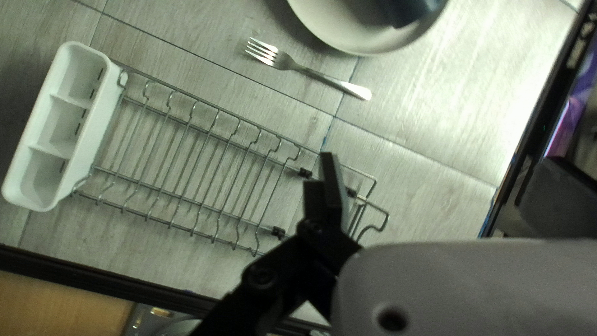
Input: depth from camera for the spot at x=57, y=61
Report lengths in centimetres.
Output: 28.1 cm
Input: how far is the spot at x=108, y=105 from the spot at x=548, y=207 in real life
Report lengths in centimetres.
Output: 36.7 cm
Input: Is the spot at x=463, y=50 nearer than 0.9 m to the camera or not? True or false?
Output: True
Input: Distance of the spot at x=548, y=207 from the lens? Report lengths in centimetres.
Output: 13.6 cm
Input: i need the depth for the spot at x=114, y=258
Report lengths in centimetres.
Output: 42.2 cm
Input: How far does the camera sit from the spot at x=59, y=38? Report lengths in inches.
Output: 14.3 in
